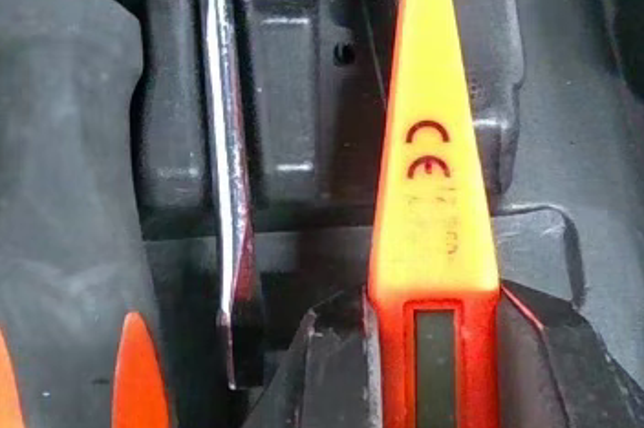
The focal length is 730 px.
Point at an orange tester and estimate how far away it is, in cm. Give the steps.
Position in the image: (421, 363)
Edge pixels: (378, 319), (495, 315)
Apparent span = √((495 - 378)² + (319 - 315)²) = 117 px
Actual span ≈ 1.4 cm
Depth = focal length · actual span / apparent span = 730 · 1.4 / 117 = 8.7 cm
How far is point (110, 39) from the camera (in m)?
0.096
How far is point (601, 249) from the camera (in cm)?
12.9
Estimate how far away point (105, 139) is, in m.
0.093
